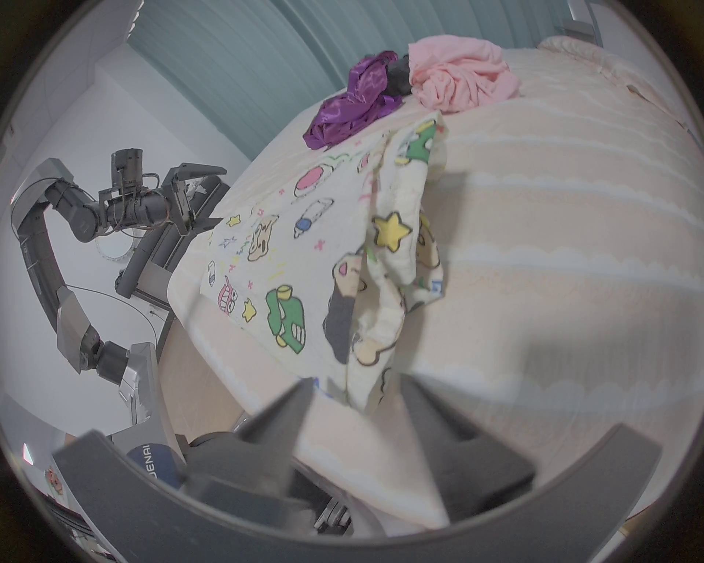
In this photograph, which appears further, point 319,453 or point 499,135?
point 499,135

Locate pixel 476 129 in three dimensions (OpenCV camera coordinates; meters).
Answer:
(0.142, -0.173, 0.153)

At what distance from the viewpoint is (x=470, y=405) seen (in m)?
0.075

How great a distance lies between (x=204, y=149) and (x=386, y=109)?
242.0cm

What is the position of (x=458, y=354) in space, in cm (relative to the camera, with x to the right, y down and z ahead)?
(5.7, 3.9, 8.9)

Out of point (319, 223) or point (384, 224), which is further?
point (319, 223)

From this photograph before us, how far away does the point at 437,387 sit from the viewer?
8.7 centimetres

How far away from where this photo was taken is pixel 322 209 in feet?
0.424

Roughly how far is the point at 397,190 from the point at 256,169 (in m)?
0.785

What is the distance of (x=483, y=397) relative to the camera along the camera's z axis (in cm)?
7.3

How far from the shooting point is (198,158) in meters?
1.497

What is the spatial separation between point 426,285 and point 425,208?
7.7cm

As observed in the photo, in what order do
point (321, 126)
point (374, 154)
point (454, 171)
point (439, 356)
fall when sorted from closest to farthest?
point (439, 356) → point (374, 154) → point (454, 171) → point (321, 126)

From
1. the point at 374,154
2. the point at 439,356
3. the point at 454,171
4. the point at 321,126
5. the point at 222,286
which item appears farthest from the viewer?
the point at 321,126

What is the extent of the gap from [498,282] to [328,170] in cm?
16.1

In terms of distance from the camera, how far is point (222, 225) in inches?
9.17

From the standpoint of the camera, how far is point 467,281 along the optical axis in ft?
0.342

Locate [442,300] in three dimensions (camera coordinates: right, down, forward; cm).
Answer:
(5.5, 1.1, 10.8)

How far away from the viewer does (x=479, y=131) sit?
5.89 inches

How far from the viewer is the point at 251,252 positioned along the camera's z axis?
0.542 ft

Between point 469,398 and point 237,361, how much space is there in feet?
0.676

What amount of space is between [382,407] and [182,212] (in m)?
0.365

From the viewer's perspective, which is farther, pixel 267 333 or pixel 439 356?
pixel 267 333
